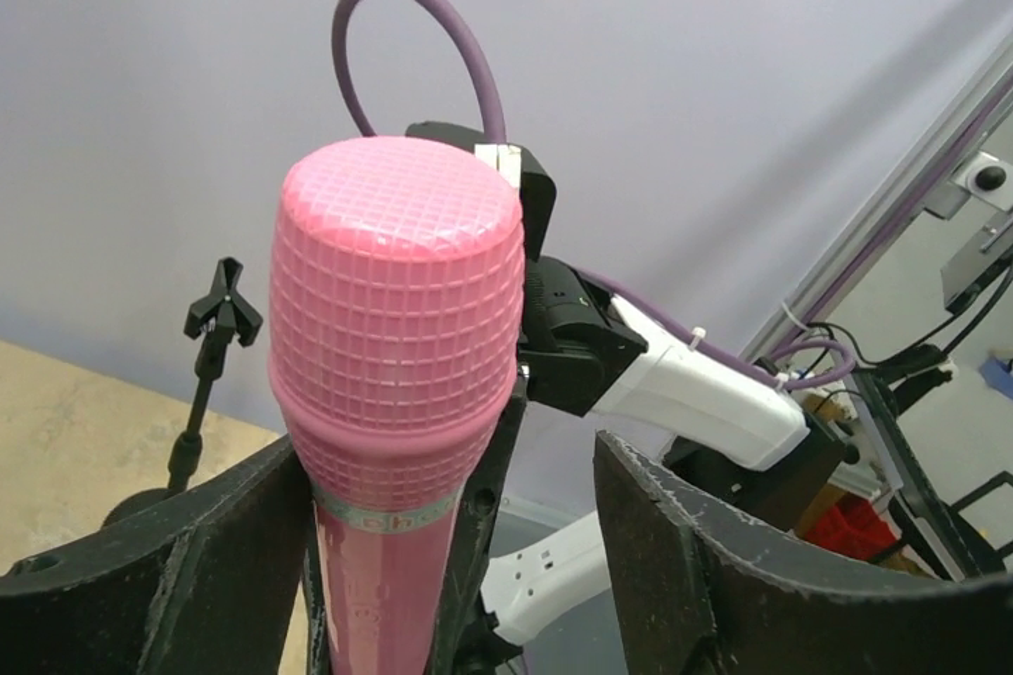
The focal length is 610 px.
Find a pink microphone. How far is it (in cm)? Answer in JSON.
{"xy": [397, 253], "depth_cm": 7.9}
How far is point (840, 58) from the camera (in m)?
0.565
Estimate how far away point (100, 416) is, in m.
0.675
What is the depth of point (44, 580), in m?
0.064
